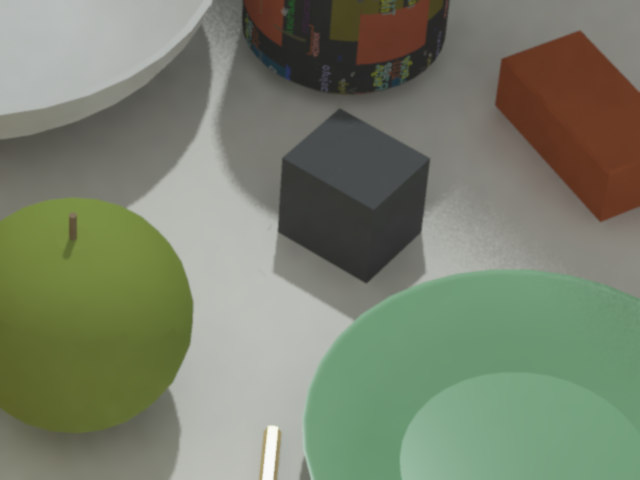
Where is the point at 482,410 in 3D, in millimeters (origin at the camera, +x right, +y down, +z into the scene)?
(54, 57, 881)

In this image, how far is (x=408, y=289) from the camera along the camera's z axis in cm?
89.6

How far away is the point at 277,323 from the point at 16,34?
0.17 metres

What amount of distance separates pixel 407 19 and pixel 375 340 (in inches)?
5.59

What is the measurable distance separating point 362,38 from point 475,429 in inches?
6.59

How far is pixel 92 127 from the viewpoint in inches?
38.27

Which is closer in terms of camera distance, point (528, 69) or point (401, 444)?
point (401, 444)

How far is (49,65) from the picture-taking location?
98.8cm

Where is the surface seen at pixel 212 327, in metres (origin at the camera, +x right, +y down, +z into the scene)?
(-0.037, 0.030, 0.906)

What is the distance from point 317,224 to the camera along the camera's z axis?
0.92 m

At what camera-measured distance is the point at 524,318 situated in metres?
0.90

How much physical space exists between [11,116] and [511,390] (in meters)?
0.20

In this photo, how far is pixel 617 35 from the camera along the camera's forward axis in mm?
1025

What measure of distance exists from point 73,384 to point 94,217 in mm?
55

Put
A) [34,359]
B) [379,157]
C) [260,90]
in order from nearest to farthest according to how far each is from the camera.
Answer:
[34,359] < [379,157] < [260,90]

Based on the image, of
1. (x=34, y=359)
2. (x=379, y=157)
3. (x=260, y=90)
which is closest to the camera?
(x=34, y=359)

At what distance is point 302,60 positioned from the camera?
0.98m

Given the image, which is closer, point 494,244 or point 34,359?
point 34,359

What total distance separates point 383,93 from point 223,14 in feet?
0.24

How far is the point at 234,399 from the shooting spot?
883mm

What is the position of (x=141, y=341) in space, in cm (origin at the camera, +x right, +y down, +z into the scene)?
(-5.6, 3.2, 82.9)

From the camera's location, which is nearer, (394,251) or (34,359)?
(34,359)

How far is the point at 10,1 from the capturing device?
1.01 meters
